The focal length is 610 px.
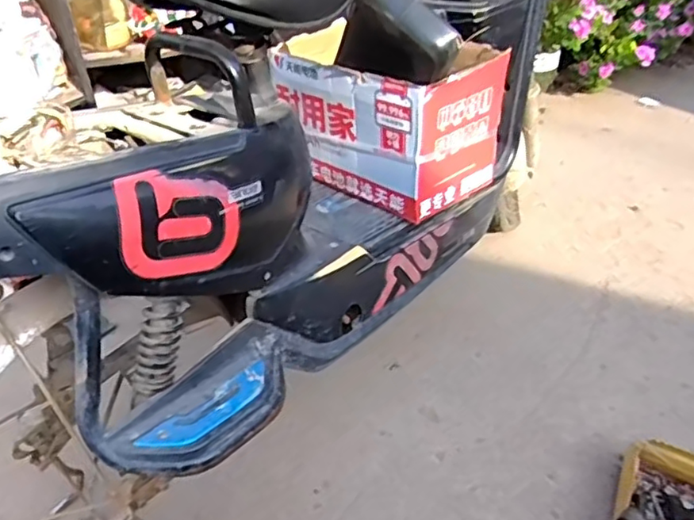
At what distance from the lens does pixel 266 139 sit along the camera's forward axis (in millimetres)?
658

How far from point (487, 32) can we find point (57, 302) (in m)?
0.73

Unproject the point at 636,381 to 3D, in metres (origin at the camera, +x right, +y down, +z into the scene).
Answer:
(0.482, 0.204, 1.055)

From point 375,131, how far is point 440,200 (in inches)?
5.55

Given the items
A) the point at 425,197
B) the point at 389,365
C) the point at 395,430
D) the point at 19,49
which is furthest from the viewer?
the point at 19,49

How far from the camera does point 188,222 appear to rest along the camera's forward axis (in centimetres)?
54.7

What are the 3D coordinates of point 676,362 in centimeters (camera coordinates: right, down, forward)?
(55.3, 17.3, 106.7)

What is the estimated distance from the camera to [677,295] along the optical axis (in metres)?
1.20

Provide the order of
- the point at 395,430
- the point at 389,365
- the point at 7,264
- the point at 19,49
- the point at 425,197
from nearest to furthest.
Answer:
the point at 7,264
the point at 425,197
the point at 395,430
the point at 389,365
the point at 19,49

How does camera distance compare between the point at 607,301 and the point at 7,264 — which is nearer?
the point at 7,264

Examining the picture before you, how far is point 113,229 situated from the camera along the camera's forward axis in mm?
493

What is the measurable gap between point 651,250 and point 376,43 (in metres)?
0.82

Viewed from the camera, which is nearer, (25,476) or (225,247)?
(225,247)

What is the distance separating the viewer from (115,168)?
19.98 inches

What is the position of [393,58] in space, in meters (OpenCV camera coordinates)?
(0.057, -0.254, 0.775)

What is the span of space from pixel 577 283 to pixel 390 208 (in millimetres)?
548

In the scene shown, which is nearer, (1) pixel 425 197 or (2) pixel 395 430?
(1) pixel 425 197

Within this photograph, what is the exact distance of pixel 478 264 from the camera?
1.32 meters

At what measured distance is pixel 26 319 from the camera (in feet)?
1.84

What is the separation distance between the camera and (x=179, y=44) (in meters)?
0.62

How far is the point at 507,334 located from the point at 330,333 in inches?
19.01

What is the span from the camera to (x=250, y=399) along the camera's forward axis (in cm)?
62.6

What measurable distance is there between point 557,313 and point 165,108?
85.1 centimetres
